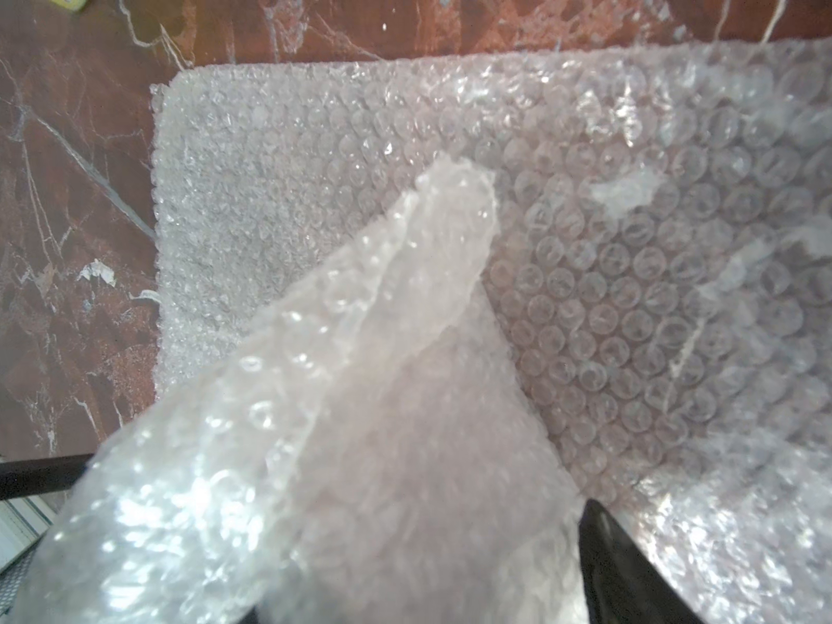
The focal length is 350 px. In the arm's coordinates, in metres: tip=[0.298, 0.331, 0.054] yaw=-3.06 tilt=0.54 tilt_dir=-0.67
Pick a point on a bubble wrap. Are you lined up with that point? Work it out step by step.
Bubble wrap: at (730, 271)
Spot straight below the gripper: (516, 440)
Offset right in the picture ≈ 0.064 m
Offset up in the picture ≈ 0.062 m
Picture right, in the arm's axes = (cos(yaw), sin(yaw)) = (cos(-3.06), sin(-3.06)) = (-0.997, -0.082)
Picture up, in the arm's axes = (-sin(yaw), cos(yaw)) = (0.082, -0.997)
Move = offset right * picture right + offset up * picture up = 0.064 * (-0.997, -0.082) + 0.062 * (0.082, -0.997) = (-0.059, -0.067) m
Target = tip + move = (0.298, 0.331) + (-0.059, -0.067) = (0.239, 0.264) m
Length of the move = sqrt((-0.059)^2 + (-0.067)^2) = 0.089 m
Lined up (within 0.02 m)? 0.089 >= 0.02, so no
